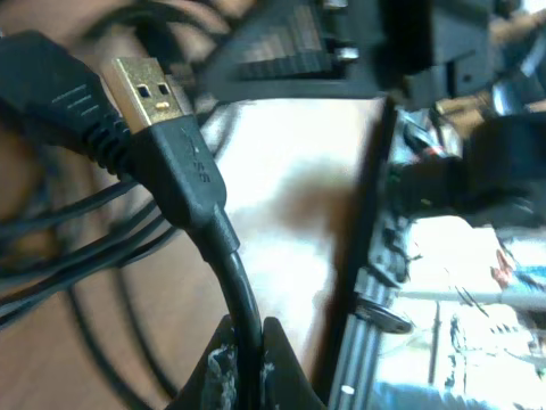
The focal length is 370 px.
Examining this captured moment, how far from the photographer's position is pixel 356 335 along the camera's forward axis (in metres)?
0.34

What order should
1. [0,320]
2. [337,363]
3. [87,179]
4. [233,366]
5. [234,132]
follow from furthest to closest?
1. [337,363]
2. [234,132]
3. [87,179]
4. [0,320]
5. [233,366]

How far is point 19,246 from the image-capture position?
0.599 ft

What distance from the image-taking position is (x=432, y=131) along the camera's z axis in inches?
18.78

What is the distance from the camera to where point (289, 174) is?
32.8 centimetres

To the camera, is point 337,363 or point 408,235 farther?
point 408,235

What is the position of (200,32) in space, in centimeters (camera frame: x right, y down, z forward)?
(-5.5, -13.2, 28.0)

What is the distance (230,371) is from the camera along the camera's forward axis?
2.57 inches

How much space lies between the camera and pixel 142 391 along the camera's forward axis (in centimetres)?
21.6

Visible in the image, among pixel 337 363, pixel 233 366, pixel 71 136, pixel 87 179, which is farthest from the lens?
pixel 337 363

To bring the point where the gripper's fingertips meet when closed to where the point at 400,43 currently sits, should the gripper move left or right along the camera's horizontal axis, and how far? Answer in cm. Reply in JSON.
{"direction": "right", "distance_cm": 5.7}

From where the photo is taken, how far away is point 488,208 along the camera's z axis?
1.043 ft

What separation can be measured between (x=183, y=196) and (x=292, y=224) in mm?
244

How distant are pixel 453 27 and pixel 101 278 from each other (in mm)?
209

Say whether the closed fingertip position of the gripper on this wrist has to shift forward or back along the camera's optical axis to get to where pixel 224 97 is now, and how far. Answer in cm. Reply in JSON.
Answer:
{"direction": "forward", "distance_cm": 6.9}

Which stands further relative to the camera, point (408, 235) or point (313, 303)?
point (408, 235)

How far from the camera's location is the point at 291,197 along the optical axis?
32.7 cm

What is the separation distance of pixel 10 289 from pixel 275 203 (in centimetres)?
19.4

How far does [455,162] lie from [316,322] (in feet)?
0.65

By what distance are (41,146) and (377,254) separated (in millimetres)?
290

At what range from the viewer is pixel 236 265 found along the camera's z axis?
8.6 centimetres

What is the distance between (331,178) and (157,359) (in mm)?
229

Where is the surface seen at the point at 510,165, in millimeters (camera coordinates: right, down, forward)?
(188, -31, 298)

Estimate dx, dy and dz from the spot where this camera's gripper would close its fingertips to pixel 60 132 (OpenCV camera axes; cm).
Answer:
(-8.5, -6.5, 5.7)

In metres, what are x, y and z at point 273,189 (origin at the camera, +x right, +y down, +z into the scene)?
(0.000, -0.013, 0.312)

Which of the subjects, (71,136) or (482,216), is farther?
(482,216)

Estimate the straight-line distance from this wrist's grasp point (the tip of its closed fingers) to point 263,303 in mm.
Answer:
198
